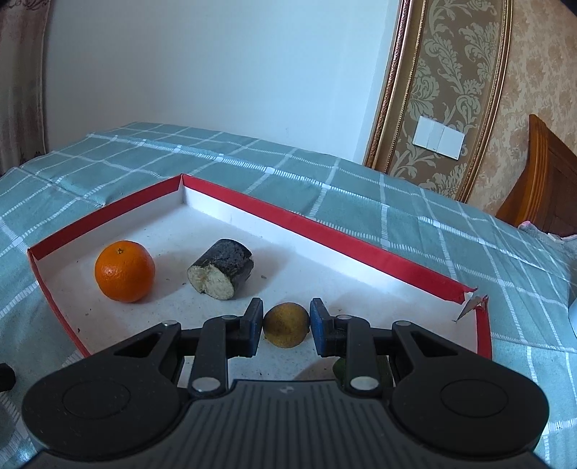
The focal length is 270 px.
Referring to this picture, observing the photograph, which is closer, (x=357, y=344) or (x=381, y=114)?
(x=357, y=344)

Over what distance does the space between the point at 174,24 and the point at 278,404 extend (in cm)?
92.5

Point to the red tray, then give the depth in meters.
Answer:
[252,204], 0.252 meters

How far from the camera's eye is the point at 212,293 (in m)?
0.18

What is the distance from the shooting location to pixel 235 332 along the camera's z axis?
3.69 inches

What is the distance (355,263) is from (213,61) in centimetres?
74.2

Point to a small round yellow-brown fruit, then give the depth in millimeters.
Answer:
(287, 325), 133 millimeters

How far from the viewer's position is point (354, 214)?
1.122ft

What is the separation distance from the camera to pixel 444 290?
0.647ft

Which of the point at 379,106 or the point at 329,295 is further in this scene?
the point at 379,106

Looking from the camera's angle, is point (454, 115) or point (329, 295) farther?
point (454, 115)

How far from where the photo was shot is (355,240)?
221 millimetres

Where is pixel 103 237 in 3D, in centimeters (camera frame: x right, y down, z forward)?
(-16.4, -0.3, 20.3)

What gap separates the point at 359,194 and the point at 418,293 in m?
0.22

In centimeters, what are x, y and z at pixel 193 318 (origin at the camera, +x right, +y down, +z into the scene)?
(-6.2, 5.2, 16.8)

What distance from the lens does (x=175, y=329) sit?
0.08 meters

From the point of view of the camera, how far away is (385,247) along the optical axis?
0.29 meters

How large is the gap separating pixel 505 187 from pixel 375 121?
642 mm

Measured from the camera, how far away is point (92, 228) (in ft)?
0.63
